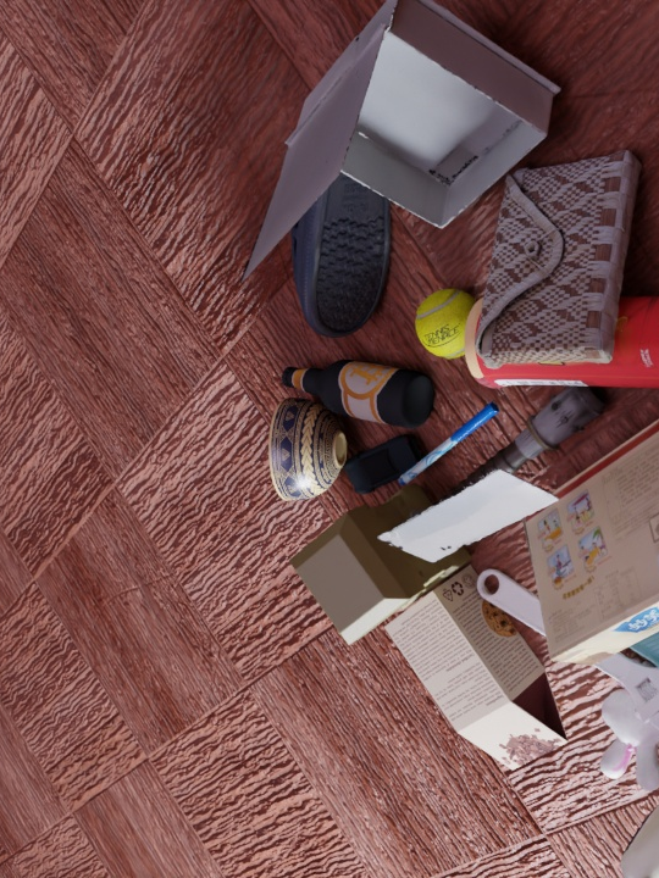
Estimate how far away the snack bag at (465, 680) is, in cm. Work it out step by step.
Opposite edges: (426, 593), (540, 757)
Actual span: about 21.2 cm
Span in pixels = sqrt((540 - 426)^2 + (757 - 593)^2) = 200 px
Focal length: about 1120 px
Distance from the camera = focal length * actual span / span in pixels = 1120 * 21.2 / 200 = 118.7 cm
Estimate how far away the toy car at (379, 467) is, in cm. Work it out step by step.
Opposite edges: (348, 480), (422, 447)
Actual span: about 8.7 cm
Span in pixels = sqrt((422 - 348)^2 + (480 - 447)^2) = 81 px
Distance from the camera = focal length * actual span / span in pixels = 1120 * 8.7 / 81 = 120.3 cm
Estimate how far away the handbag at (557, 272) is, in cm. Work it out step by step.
Opposite edges: (570, 162), (541, 363)
Actual span: about 17.1 cm
Span in pixels = sqrt((570 - 541)^2 + (363 - 162)^2) = 203 px
Distance from the camera = focal length * actual span / span in pixels = 1120 * 17.1 / 203 = 94.3 cm
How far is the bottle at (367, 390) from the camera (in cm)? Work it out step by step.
Opposite edges: (282, 375), (434, 404)
Actual span: about 16.2 cm
Span in pixels = sqrt((434 - 282)^2 + (404 - 375)^2) = 155 px
Distance from the camera = focal length * actual span / span in pixels = 1120 * 16.2 / 155 = 117.1 cm
